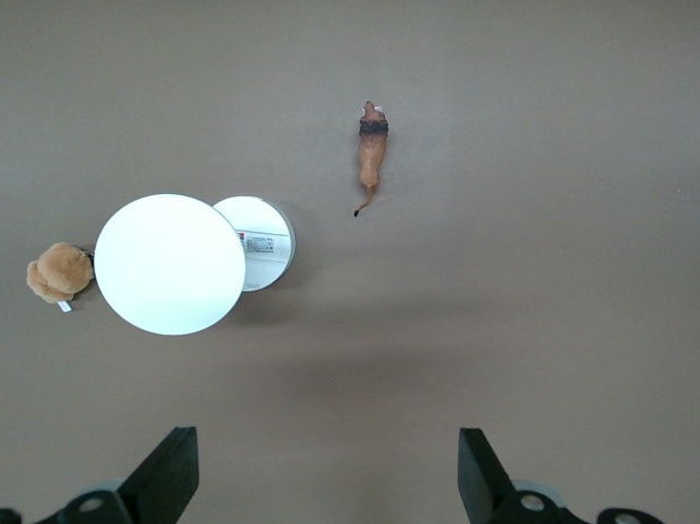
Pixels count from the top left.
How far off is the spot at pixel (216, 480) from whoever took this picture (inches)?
Roughly 24 in
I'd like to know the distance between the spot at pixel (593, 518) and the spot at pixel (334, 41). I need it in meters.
Roughly 0.74 m
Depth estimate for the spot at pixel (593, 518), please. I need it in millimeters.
Roughly 615 mm
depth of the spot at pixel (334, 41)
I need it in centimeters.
Roughly 54 cm
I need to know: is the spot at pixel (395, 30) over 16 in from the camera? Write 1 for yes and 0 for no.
1
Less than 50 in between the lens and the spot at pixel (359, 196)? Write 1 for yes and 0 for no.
1
